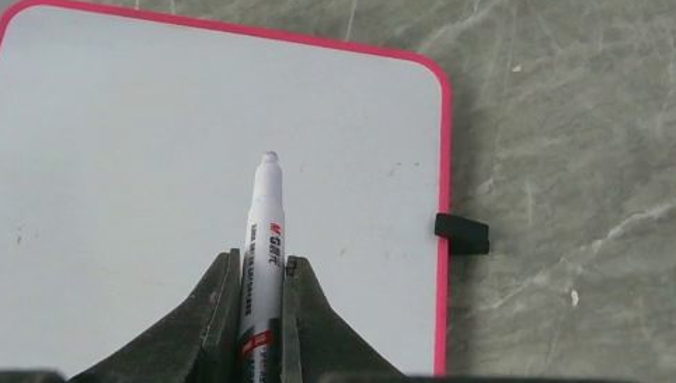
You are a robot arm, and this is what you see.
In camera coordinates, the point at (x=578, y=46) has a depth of 16 in.
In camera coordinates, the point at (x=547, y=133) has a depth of 15 in.
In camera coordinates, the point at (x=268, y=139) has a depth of 14 in.
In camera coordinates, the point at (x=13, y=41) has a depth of 14 in.
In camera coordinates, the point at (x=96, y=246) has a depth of 12 in.
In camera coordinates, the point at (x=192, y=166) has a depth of 13 in.
